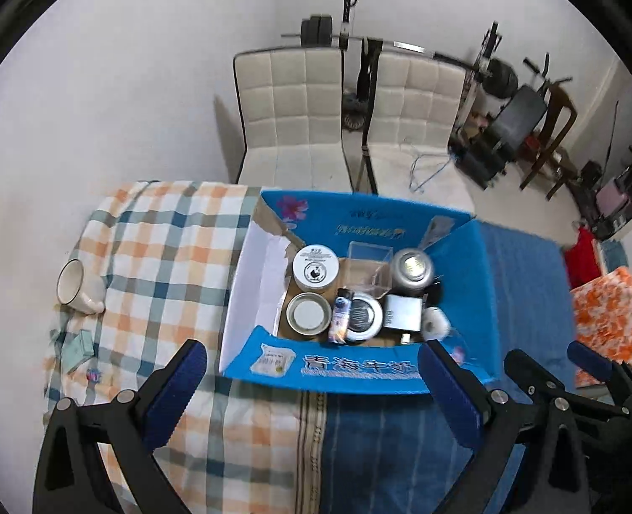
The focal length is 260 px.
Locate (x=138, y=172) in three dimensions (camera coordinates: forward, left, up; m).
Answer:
(0.577, 0.500, 0.244)

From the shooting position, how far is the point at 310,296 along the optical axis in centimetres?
37.8

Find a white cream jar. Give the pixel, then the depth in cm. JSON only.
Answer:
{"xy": [314, 267], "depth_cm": 38.1}

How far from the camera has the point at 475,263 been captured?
0.328 metres

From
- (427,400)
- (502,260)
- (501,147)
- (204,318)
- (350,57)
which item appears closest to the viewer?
(427,400)

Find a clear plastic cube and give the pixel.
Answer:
(368, 262)

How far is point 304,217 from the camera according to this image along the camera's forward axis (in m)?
0.385

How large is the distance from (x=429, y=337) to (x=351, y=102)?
1739 mm

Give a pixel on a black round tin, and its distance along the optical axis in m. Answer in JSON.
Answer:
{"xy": [363, 316], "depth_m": 0.364}

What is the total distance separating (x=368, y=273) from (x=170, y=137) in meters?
0.751

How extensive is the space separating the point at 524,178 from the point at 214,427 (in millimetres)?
2527

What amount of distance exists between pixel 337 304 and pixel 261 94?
0.860m

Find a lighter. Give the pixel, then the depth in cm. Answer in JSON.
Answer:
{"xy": [339, 315], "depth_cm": 35.1}

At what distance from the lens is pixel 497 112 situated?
1604 mm

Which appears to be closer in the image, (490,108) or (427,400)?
(427,400)

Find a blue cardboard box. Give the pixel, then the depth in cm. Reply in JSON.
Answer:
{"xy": [351, 371], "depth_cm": 29.0}

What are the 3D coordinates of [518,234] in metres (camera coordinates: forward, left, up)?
(0.469, -0.478, 0.057)

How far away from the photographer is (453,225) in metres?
0.366

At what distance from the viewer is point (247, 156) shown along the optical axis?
0.990m

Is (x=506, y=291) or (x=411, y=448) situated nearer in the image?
(x=411, y=448)

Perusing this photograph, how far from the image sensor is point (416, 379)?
0.878 feet

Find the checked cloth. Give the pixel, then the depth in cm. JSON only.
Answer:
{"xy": [162, 253], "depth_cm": 42.8}

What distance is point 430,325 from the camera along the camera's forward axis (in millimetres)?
343
